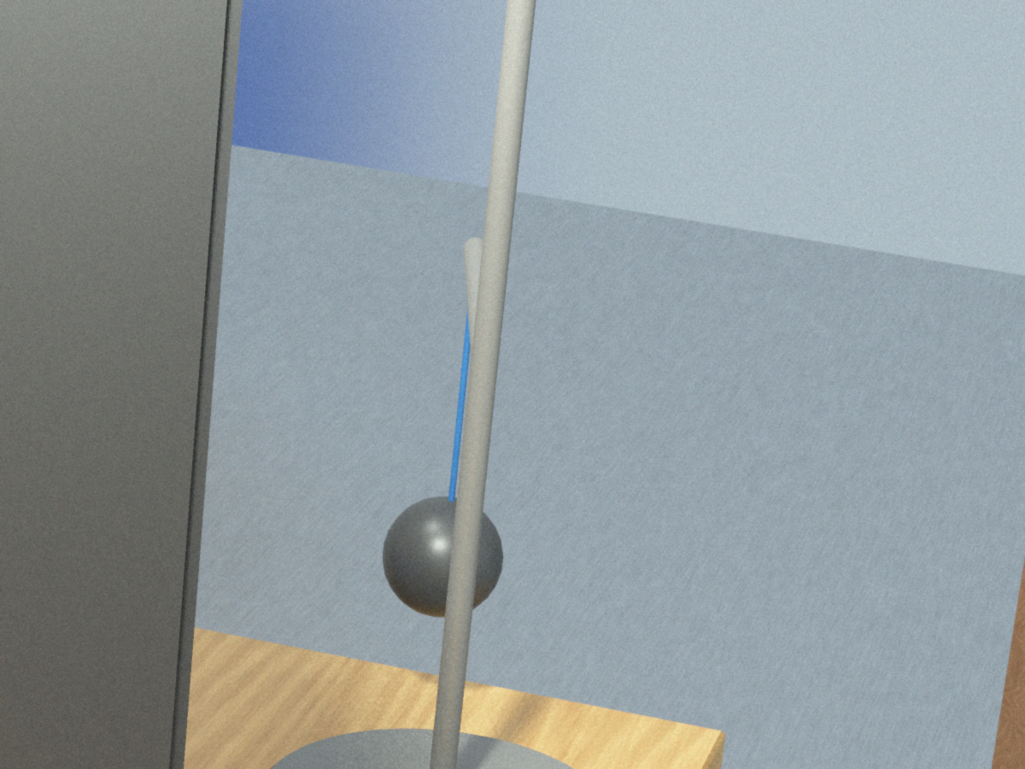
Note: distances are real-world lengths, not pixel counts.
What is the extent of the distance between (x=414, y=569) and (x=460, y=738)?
0.077 meters

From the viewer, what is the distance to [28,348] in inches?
39.81

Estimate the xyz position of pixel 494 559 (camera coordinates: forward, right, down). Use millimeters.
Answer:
(1483, -8, 77)

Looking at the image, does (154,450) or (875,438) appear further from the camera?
(875,438)

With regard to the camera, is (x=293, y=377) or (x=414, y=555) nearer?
(x=414, y=555)

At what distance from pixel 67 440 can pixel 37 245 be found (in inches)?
2.45

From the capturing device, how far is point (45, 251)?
1003 mm

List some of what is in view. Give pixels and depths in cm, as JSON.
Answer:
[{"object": "ball", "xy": [430, 556], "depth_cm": 147.1}]

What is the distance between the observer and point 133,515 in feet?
3.392

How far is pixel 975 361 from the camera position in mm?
5280

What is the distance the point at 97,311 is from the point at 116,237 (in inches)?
0.94

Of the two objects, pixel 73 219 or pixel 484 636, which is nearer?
pixel 73 219

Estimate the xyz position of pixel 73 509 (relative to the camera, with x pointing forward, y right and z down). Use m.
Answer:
(1.030, -0.134, 0.038)

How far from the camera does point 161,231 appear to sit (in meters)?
1.006

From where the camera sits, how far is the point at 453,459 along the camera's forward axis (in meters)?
1.482

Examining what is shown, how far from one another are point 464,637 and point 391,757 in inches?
3.60

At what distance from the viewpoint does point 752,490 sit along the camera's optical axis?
459.5 centimetres

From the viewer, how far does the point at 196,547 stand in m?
1.044
